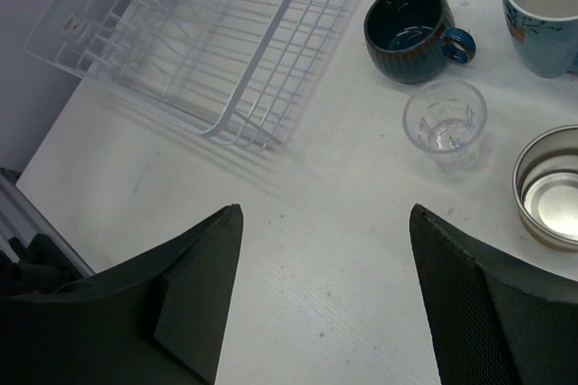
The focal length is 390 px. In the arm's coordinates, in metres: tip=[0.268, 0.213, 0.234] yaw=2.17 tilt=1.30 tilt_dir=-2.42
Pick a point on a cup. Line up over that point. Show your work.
Cup: at (411, 33)
Spot straight below the gripper: (433, 269)
Offset right in the image ≈ 0.007 m (as if seen from straight overhead; perspective puts the point's pixel left of the landing spot)
Offset up in the image ≈ 0.234 m
Image right, in the arm's axes = (cos(yaw), sin(yaw)) = (cos(2.17), sin(2.17)) = (-0.564, 0.826)
Image up, in the arm's axes = (-sin(yaw), cos(yaw)) = (-0.826, -0.564)
Move = offset right · image right + offset up · image up = 0.007 · (-0.564, 0.826) + 0.234 · (-0.826, -0.564) = (-0.197, -0.126) m
Target = tip + move = (0.268, 0.213) + (-0.197, -0.126) = (0.071, 0.087) m
Distance to move = √((-0.197)² + (-0.126)²) = 0.234 m
Already lined up (within 0.02 m)? 0.234 ≥ 0.02, so no
